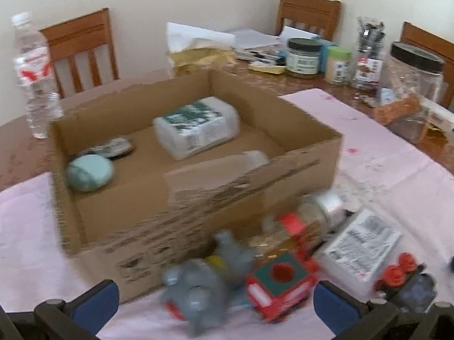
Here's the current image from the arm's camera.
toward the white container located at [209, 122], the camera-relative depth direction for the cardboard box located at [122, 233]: farther
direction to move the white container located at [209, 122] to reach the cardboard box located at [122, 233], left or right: left
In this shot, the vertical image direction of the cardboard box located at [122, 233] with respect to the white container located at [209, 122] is down.
